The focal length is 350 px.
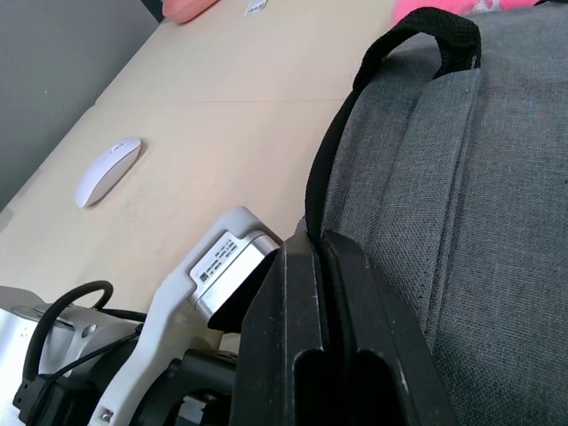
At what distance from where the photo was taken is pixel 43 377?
140mm

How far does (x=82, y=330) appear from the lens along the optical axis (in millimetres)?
158

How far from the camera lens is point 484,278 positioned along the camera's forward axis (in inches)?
3.33

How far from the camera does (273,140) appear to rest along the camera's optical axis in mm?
331

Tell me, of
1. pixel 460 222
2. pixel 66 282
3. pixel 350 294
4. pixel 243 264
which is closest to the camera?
pixel 350 294

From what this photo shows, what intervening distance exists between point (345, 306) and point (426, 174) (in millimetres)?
56

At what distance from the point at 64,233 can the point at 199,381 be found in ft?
1.27

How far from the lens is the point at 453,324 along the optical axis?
81 mm

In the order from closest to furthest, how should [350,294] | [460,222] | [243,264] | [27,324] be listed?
1. [350,294]
2. [460,222]
3. [243,264]
4. [27,324]

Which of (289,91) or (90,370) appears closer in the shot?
(90,370)

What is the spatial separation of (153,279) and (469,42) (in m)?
0.28

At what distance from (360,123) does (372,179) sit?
27mm

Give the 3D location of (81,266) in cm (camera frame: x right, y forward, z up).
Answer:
(-21.5, 36.4, -6.0)

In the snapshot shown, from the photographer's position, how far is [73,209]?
44.8 centimetres

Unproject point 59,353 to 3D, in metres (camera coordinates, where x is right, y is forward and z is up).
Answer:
(-0.101, 0.154, -0.064)

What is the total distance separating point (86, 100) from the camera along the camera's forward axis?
670 millimetres

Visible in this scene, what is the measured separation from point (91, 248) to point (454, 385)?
1.266ft

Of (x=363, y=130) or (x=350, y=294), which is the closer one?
(x=350, y=294)

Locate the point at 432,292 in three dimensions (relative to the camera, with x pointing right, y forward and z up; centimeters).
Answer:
(3.6, 8.4, -2.0)

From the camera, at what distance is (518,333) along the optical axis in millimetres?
77

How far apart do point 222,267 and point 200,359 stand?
3.4 centimetres

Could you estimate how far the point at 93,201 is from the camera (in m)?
0.42

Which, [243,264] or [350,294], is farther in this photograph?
[243,264]
